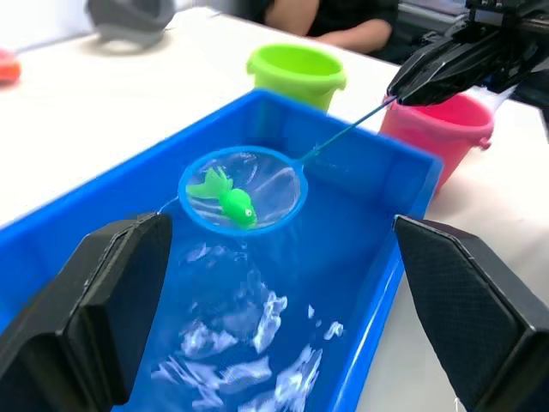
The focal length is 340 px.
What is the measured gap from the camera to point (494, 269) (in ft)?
0.208

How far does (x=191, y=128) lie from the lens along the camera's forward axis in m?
0.249

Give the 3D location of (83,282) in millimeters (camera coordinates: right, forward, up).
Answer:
(-33, 58, -13)

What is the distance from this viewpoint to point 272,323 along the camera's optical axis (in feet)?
0.703

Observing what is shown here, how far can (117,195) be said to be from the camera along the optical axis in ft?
0.706

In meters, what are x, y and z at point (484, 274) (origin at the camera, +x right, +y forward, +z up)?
(0.039, 0.062, -0.013)

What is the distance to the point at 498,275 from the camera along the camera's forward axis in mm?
62

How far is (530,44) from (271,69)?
0.229 m

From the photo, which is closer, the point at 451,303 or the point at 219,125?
the point at 451,303

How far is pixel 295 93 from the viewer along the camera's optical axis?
1.187 feet

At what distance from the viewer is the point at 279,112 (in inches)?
13.05

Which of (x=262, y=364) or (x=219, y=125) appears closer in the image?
(x=262, y=364)

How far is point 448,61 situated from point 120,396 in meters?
0.228

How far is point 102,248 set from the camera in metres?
0.066

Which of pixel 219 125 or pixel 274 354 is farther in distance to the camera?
pixel 219 125

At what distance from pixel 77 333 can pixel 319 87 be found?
0.357m

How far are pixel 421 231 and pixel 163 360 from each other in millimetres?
167

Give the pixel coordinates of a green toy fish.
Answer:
(229, 200)
